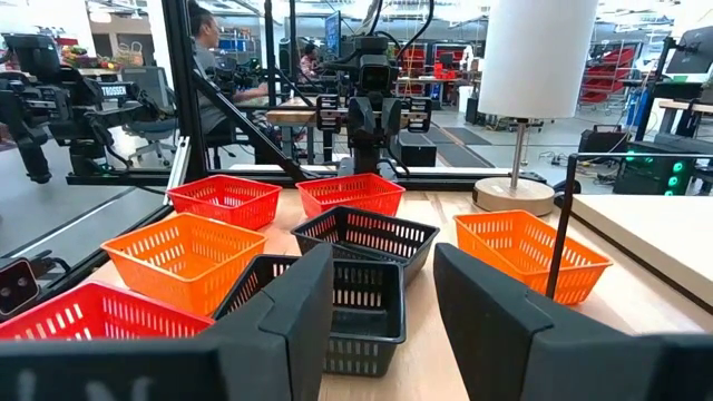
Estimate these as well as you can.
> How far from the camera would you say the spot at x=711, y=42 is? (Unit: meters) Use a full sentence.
The estimated depth of the spot at x=711, y=42 from the camera is 2.593 m.
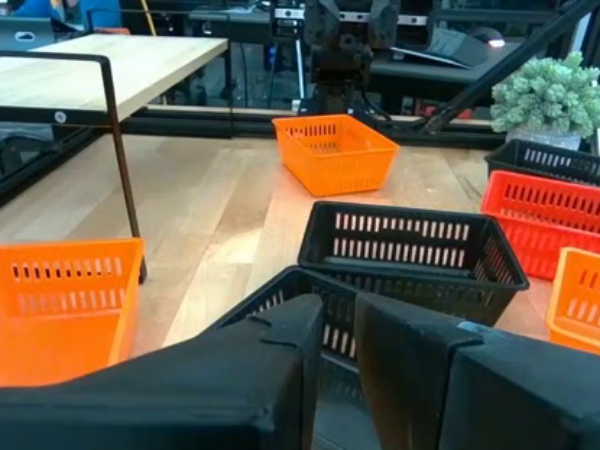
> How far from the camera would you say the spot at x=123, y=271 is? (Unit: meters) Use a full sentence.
The estimated depth of the spot at x=123, y=271 from the camera is 0.348 m.
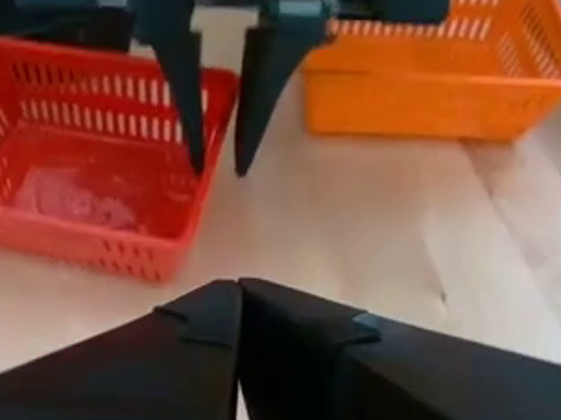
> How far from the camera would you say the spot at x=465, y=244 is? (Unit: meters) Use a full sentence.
The estimated depth of the spot at x=465, y=244 from the camera is 0.349 m.
